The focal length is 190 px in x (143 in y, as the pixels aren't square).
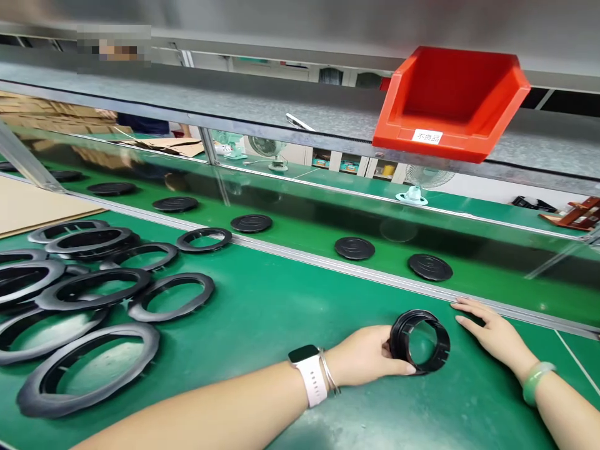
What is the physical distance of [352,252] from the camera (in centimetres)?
52.5

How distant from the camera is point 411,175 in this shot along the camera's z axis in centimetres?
83.9

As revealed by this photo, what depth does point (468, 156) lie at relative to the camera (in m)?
0.216

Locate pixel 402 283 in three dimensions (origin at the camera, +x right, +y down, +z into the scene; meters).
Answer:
(0.242, 0.187, 0.421)

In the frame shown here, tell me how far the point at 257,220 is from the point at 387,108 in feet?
1.719

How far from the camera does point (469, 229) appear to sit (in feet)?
2.600

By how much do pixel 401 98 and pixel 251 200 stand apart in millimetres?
1269

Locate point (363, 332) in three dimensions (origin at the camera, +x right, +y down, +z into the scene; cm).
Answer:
(9.8, 22.2, 28.7)

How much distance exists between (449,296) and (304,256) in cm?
37.7

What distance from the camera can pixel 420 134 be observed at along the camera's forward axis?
0.234 metres

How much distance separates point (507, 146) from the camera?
0.876 feet

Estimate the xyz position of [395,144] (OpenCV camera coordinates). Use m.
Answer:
(0.132, -0.150, 0.250)

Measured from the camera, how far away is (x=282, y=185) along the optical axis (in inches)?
55.07

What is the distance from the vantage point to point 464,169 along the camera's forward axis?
0.245m

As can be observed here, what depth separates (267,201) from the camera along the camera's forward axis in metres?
1.367
